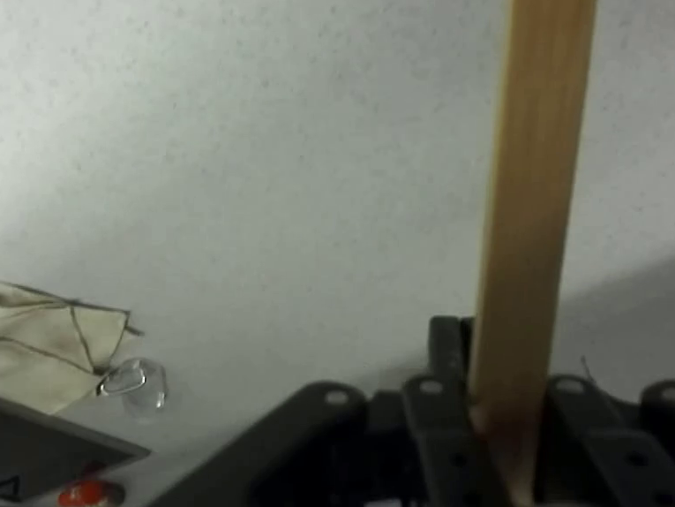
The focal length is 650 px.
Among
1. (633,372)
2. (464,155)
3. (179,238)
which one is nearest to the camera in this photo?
(464,155)

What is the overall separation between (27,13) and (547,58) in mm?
281

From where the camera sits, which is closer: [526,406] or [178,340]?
[526,406]

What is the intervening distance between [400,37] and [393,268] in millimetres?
191

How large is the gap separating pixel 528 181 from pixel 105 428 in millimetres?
699

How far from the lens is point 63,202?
0.416 metres

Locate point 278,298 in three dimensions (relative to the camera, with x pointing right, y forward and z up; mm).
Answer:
(-46, 503, -36)

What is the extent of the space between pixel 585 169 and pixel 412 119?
4.42 inches

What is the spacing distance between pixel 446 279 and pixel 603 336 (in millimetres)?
137

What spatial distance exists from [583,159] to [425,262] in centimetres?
13.1

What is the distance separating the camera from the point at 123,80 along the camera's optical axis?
33.9 centimetres

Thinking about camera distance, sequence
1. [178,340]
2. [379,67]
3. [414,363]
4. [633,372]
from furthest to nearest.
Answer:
[178,340]
[633,372]
[379,67]
[414,363]

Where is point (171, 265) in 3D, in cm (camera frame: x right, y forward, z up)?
(-12.0, 47.0, -0.9)

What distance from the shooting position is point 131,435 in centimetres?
72.8

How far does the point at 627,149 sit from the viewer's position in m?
0.375

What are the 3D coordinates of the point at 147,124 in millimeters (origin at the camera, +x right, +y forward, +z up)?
(-105, 362, 72)

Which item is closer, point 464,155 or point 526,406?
point 526,406

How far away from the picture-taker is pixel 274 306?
20.15 inches

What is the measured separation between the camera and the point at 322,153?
380 mm

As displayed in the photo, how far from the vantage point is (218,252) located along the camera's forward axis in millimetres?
456

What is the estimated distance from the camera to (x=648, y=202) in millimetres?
409

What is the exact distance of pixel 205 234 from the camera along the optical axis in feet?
1.449
